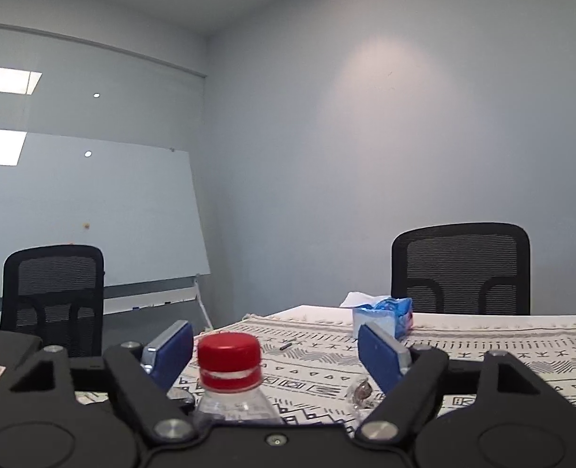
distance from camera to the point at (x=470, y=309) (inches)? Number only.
35.5
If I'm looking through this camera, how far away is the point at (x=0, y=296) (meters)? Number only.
1.234
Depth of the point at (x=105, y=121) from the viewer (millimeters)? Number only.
1961
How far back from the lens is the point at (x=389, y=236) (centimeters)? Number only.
173.9
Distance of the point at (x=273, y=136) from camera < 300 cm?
yes
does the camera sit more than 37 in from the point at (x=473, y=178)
yes
